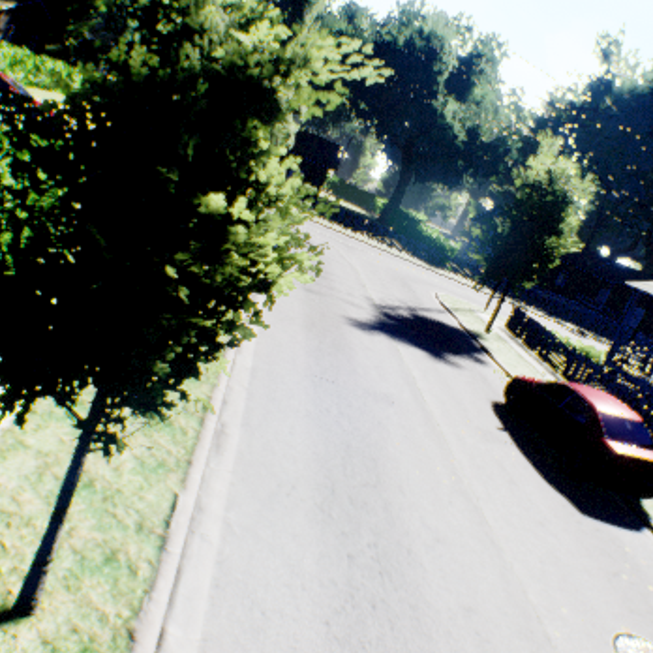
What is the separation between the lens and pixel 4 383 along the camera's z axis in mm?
4582

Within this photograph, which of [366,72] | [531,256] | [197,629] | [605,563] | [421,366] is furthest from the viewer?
[531,256]

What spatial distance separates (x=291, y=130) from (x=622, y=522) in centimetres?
1052

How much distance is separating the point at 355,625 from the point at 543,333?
21383 millimetres

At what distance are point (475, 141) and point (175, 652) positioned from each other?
56.3m

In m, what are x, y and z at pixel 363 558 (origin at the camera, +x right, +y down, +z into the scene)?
(0.48, 2.72, 7.17)

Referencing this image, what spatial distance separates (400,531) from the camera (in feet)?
26.2

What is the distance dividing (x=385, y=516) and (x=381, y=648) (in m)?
2.37

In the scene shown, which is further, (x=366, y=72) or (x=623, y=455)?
(x=623, y=455)

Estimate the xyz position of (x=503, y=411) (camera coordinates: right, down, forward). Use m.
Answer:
(4.69, 2.22, 15.26)

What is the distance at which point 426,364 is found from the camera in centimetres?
1662

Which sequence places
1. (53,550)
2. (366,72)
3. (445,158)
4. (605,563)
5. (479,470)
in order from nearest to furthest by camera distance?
(366,72), (53,550), (605,563), (479,470), (445,158)

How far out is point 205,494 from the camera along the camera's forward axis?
7273 mm

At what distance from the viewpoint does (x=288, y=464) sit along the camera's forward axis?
8607mm

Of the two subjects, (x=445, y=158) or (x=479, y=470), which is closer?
(x=479, y=470)

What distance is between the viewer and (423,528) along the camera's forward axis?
327 inches

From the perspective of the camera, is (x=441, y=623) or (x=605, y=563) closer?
(x=441, y=623)

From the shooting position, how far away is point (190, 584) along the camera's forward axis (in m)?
5.87

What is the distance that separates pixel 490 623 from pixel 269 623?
2739 millimetres

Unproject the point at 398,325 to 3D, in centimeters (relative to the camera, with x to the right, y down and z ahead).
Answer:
(255, -4, 2002)

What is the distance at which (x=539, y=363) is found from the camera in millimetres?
23499

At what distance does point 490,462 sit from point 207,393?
223 inches

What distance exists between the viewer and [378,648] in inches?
232
